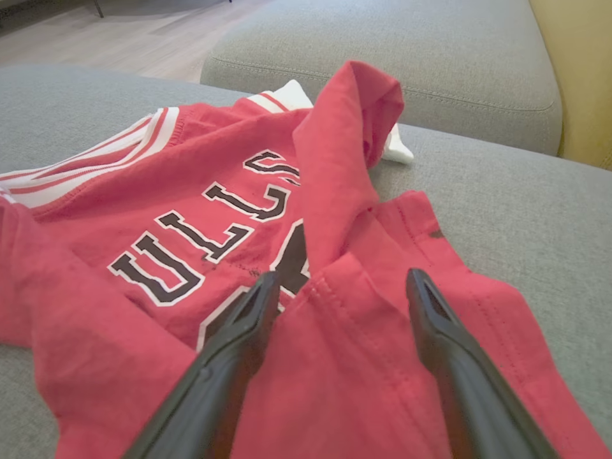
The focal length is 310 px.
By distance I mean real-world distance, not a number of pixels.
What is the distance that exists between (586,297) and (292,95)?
23.0 cm

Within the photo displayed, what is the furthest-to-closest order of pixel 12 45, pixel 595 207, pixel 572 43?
pixel 12 45
pixel 572 43
pixel 595 207

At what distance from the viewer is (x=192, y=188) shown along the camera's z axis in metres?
0.20

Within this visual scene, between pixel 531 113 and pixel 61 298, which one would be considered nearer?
pixel 61 298

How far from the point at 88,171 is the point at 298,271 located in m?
0.15

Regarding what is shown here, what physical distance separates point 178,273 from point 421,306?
0.385 ft

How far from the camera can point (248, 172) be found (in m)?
0.20

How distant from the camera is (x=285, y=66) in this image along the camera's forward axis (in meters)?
0.47

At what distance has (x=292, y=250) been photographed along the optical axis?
0.15m

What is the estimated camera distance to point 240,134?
0.21 meters

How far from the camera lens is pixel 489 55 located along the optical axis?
1.466 ft

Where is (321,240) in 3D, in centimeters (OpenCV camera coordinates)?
(0.6, 0.4, 11.6)

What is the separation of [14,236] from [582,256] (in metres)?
0.28

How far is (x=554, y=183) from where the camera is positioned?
0.716 ft

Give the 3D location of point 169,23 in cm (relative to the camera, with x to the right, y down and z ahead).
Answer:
(-69.8, -105.4, 174.4)

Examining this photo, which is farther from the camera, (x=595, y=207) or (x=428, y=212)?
(x=595, y=207)

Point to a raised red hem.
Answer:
(343,300)

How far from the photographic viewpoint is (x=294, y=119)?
20.7 cm
